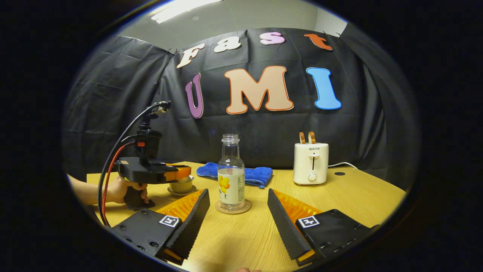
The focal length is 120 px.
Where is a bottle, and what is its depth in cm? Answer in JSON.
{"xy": [230, 163], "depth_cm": 25.3}
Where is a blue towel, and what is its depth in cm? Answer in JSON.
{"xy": [257, 176], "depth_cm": 44.7}
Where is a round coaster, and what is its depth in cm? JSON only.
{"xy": [247, 207], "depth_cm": 27.1}
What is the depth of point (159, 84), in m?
0.832
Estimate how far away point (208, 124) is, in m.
0.737
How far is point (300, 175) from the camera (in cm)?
38.4
